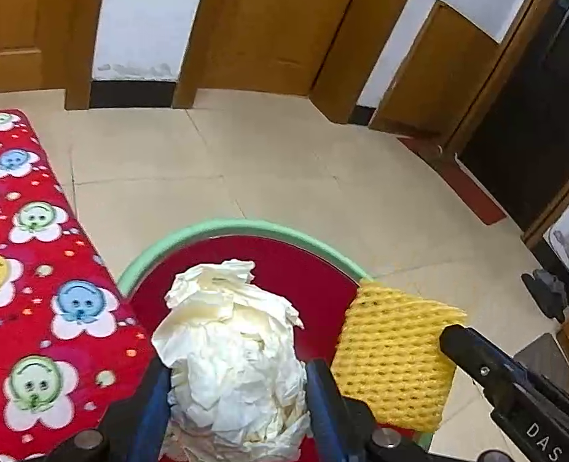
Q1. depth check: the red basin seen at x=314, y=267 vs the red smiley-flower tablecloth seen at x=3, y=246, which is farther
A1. the red basin

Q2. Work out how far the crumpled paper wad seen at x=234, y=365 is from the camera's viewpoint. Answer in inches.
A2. ~4.0in

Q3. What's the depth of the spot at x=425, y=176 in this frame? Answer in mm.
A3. ~1973mm

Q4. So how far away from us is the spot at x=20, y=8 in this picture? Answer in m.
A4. ~0.996m

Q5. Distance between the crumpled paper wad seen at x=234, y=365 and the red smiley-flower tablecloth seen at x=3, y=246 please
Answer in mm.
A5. ~172mm

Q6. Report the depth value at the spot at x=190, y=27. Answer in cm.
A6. ~126.5cm

